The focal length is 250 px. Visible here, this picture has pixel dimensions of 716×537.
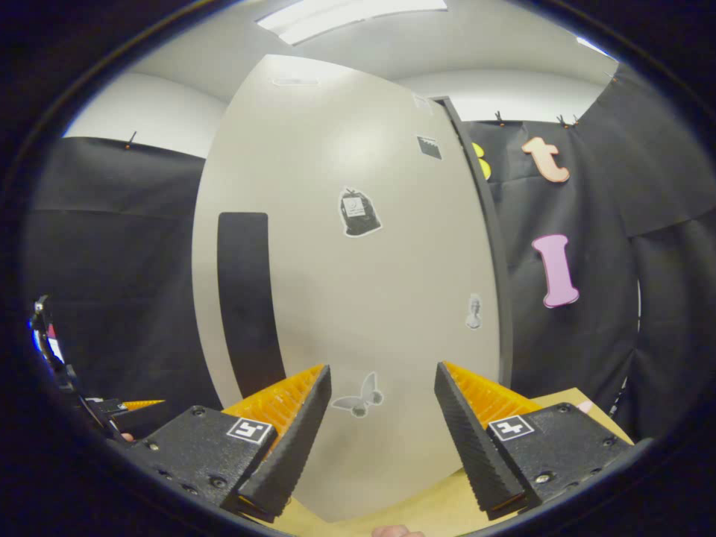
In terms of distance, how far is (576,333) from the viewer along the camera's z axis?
23.87 inches

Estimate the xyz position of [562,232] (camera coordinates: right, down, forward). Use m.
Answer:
(0.791, -0.169, 0.669)

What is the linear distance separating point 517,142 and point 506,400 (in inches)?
47.67

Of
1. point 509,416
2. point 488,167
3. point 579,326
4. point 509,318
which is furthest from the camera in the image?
point 488,167

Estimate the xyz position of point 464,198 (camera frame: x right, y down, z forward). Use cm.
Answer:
(15.1, -11.7, 30.7)

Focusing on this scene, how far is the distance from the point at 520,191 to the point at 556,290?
47.5 centimetres

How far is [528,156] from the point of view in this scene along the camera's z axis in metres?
0.75

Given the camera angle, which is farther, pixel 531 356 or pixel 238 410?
pixel 531 356

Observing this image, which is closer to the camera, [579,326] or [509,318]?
[509,318]

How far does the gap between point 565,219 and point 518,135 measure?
0.52m

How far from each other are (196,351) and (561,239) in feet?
5.36

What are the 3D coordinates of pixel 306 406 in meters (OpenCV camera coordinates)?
(-0.026, 0.075, 0.096)

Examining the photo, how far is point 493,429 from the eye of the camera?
2.26 inches

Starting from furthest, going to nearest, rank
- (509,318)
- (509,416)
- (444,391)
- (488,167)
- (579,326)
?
(488,167) > (579,326) > (509,318) > (444,391) > (509,416)

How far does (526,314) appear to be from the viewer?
717 mm

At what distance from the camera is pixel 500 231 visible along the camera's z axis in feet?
1.02

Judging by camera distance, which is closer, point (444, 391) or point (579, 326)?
point (444, 391)

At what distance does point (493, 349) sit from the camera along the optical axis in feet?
0.96

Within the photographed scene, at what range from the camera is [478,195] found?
1.086 ft

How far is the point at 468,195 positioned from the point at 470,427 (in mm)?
340

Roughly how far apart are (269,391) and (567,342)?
3.393 ft

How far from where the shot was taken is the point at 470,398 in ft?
0.30

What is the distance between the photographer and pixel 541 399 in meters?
0.58
